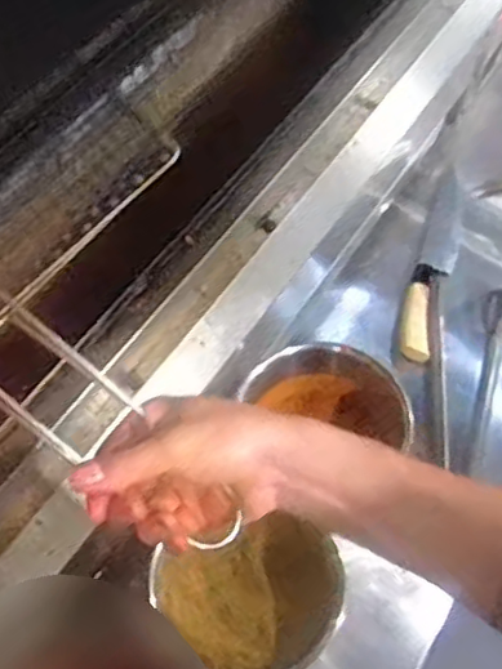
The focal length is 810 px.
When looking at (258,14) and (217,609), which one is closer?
(217,609)

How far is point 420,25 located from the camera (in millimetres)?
889

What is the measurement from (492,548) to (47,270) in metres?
0.297

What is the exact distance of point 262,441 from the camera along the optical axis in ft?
1.468

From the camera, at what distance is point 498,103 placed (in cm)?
134.8

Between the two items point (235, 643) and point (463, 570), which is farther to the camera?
point (235, 643)

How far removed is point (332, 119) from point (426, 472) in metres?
0.462

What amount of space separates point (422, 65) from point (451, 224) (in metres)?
0.233

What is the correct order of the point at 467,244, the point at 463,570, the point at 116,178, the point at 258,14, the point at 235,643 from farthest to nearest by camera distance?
the point at 258,14, the point at 467,244, the point at 235,643, the point at 116,178, the point at 463,570

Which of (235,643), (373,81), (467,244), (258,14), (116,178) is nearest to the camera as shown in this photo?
(116,178)

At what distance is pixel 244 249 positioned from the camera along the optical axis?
716mm

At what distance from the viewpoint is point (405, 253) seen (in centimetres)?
91.9

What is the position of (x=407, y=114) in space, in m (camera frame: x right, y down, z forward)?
(0.207, -0.293, 1.070)

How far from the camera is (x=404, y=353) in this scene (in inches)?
33.87

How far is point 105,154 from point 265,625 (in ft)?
1.307

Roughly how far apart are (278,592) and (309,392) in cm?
19.8

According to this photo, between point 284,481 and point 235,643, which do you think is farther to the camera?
point 235,643

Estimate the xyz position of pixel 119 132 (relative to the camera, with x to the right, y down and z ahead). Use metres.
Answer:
(-0.087, -0.134, 0.539)

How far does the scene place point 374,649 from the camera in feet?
4.190

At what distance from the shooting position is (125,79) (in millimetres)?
852

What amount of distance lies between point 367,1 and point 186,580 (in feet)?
2.561

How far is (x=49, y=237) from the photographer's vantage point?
48.9cm

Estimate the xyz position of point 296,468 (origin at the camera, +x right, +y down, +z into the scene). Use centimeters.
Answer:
(2.5, 7.5, 44.7)
